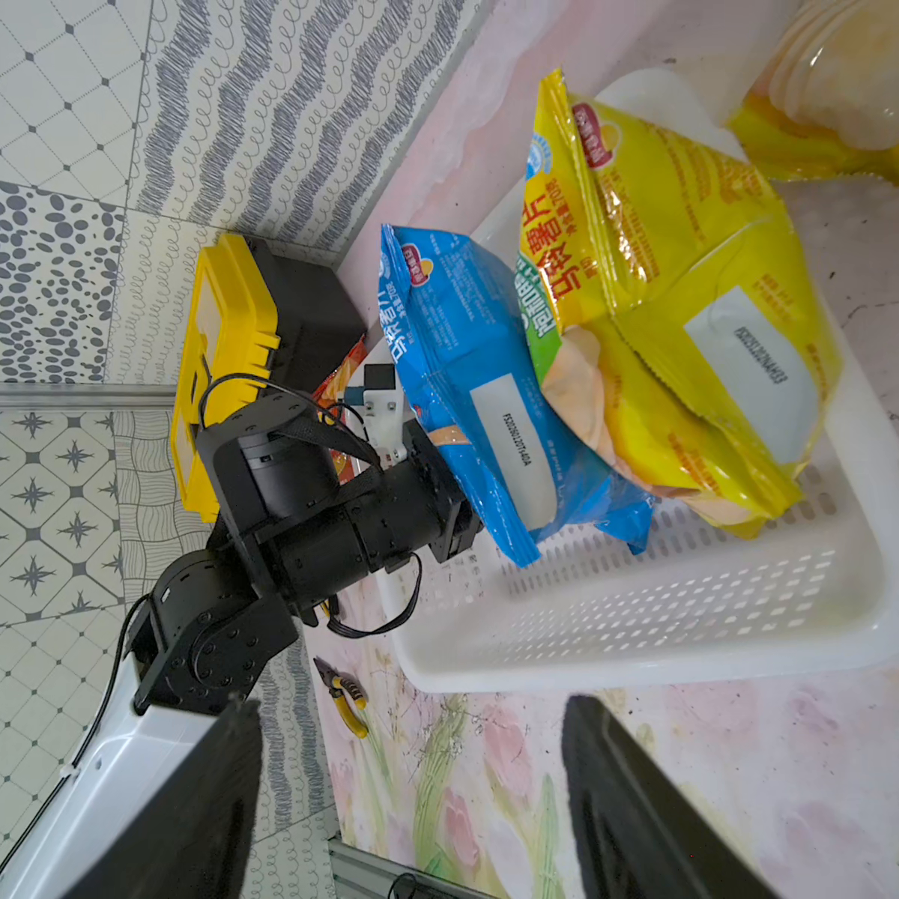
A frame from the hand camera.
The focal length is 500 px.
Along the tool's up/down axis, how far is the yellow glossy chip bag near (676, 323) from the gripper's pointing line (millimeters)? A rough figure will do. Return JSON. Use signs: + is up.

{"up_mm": 42}

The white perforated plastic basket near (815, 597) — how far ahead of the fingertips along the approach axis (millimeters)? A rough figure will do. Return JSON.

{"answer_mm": 107}

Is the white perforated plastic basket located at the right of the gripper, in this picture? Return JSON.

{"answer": true}

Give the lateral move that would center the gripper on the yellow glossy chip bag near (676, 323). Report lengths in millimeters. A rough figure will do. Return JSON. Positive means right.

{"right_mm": 95}

